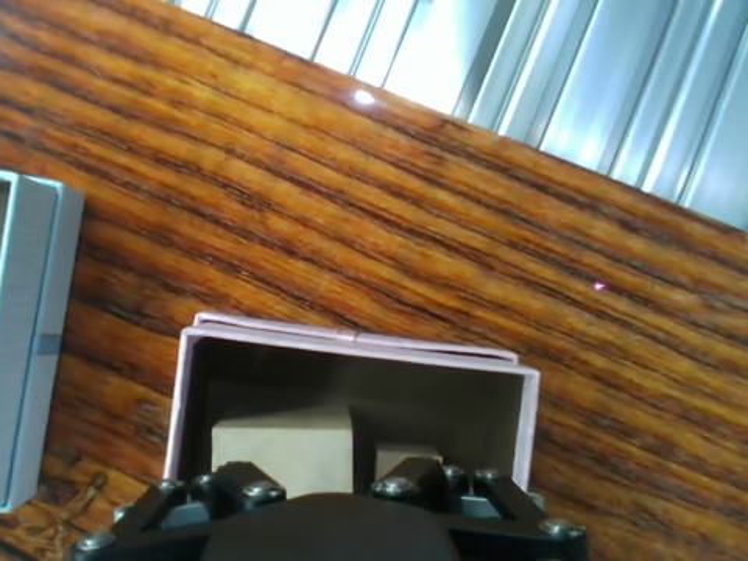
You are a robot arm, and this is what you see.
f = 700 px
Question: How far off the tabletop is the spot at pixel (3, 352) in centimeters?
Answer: Its height is 6.1 cm.

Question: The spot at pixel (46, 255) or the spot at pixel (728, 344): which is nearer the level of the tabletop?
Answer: It's the spot at pixel (728, 344).

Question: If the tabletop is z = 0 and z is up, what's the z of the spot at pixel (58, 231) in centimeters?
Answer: Its height is 2.9 cm.

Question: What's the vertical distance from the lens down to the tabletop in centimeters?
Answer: It's 34.9 cm up.

